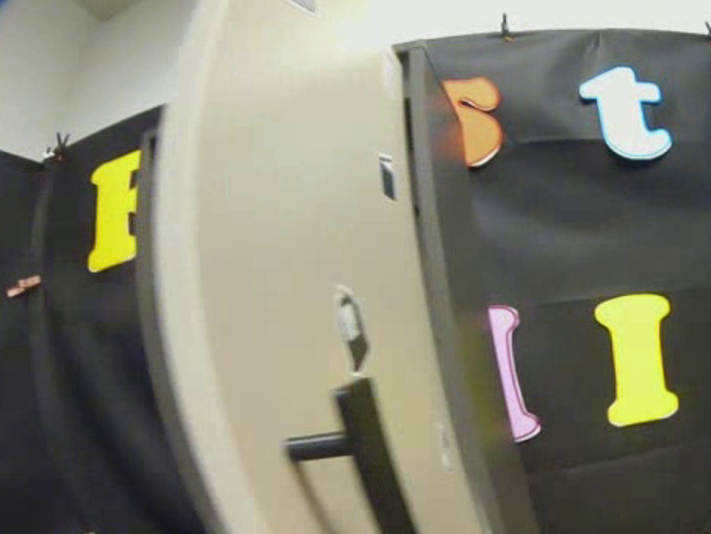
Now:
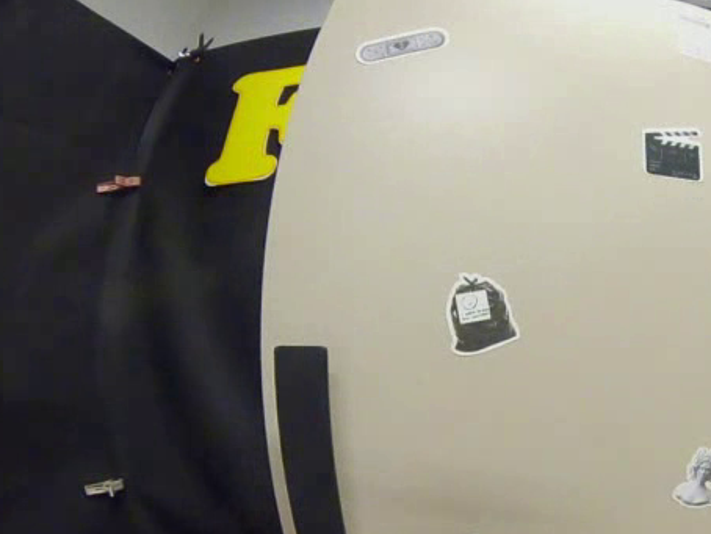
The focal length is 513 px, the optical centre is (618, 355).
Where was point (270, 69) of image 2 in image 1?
[116, 157]
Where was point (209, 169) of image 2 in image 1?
[89, 258]
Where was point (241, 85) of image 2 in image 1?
[98, 176]
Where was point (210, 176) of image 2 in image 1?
[92, 263]
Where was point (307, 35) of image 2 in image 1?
[146, 121]
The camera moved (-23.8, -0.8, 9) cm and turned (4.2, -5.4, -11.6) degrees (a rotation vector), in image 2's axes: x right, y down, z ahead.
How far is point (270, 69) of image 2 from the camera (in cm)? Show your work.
In image 1: (116, 157)
Lens distortion: too large to triangulate
Depth ~ 69.8 cm
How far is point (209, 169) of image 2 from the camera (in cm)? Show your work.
In image 1: (89, 258)
Lens distortion: too large to triangulate
Depth ~ 68.5 cm
